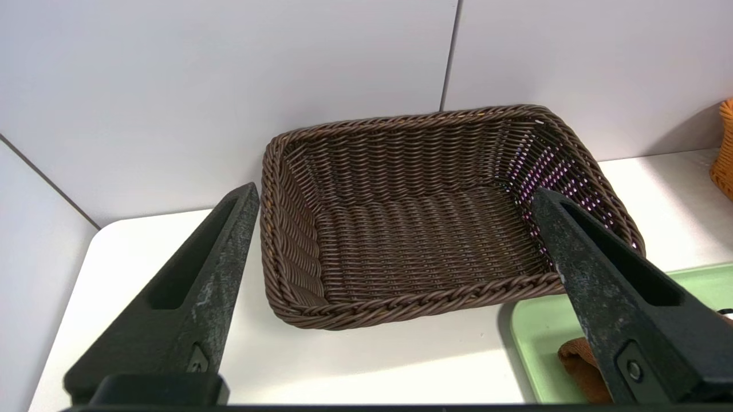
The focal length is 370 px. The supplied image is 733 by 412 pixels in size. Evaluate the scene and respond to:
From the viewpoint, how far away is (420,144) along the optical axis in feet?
1.254

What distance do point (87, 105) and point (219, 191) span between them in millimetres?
146

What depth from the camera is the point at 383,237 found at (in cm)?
39.2

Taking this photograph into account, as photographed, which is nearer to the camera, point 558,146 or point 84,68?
point 84,68

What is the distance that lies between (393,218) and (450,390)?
0.584ft

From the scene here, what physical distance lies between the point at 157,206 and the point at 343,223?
21.8 centimetres

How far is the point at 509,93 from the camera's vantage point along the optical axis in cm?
36.7

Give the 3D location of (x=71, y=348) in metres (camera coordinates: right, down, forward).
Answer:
(-0.275, 0.131, 0.341)

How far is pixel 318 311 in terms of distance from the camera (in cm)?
25.7

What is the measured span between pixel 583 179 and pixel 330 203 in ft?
0.830

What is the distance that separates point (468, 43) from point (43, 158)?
408 millimetres

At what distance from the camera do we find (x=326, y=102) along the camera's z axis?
0.346 meters

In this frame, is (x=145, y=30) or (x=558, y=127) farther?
(x=558, y=127)

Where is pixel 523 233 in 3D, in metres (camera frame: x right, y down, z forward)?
(0.170, 0.027, 0.396)

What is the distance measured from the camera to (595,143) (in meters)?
0.444

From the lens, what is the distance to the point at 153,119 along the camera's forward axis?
0.333m

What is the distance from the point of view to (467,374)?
0.321m

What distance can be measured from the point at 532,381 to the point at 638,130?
1.081 feet

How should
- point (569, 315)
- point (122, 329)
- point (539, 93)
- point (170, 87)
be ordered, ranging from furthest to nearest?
1. point (539, 93)
2. point (569, 315)
3. point (170, 87)
4. point (122, 329)

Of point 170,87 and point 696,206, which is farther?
point 696,206

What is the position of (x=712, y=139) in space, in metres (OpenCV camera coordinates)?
(0.448, -0.089, 0.473)

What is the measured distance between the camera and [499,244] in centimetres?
38.8

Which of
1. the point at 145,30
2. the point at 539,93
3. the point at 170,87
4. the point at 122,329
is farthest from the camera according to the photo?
the point at 539,93
